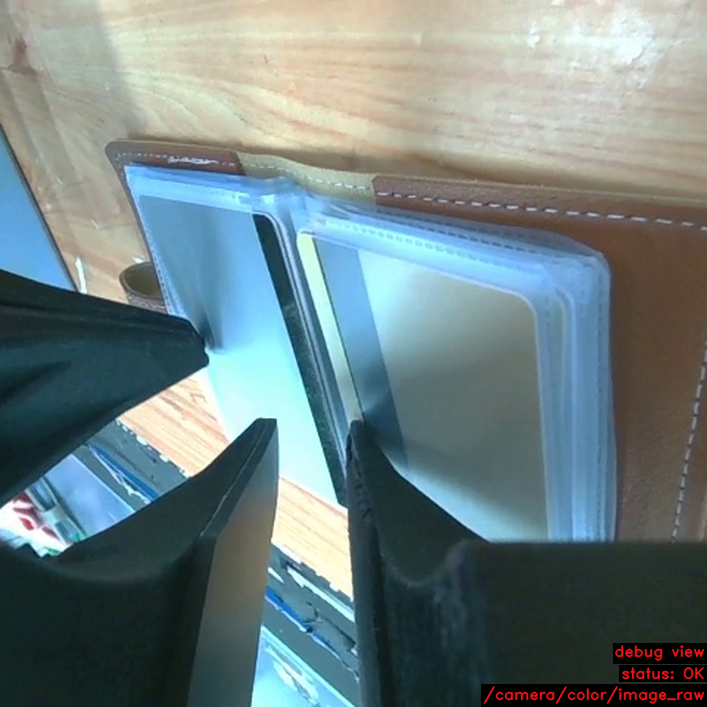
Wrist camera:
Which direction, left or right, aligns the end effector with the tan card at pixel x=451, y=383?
Right.
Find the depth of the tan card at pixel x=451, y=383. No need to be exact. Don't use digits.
Eleven centimetres.
